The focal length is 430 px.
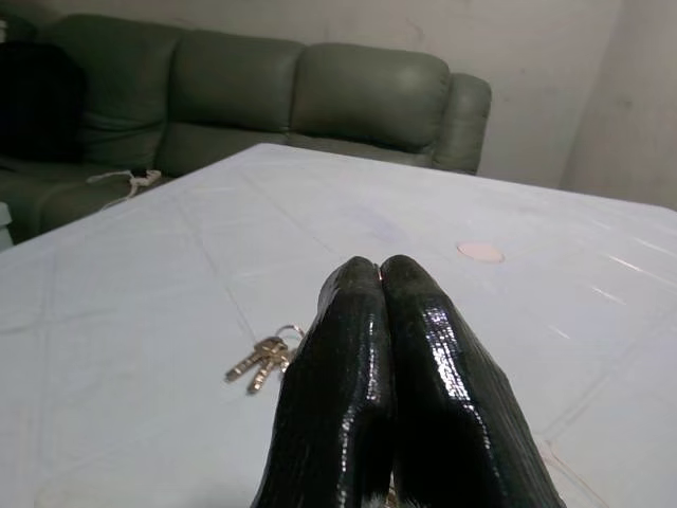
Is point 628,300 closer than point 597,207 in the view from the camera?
Yes

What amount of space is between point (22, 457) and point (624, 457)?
0.908 ft

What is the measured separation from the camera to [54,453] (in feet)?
0.58

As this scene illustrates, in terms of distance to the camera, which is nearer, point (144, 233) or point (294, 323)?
point (294, 323)

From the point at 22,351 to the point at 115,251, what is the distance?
5.11 inches

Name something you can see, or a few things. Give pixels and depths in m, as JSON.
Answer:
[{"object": "keys", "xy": [264, 361], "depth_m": 0.246}]

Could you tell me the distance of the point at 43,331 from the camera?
0.24 metres

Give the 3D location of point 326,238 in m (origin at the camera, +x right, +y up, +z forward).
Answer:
(-0.013, 0.012, 0.432)

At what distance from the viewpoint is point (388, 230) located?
0.48 meters

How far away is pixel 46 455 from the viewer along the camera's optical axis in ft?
0.58

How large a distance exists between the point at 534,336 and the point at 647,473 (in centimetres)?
11.5

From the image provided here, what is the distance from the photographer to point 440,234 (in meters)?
0.49

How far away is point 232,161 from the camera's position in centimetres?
67.7

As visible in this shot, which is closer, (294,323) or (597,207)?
(294,323)

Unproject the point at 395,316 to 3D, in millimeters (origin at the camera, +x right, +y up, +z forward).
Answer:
(9, -11, 72)

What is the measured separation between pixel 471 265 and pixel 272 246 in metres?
0.19

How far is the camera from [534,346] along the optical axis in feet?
0.99

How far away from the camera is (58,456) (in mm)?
176
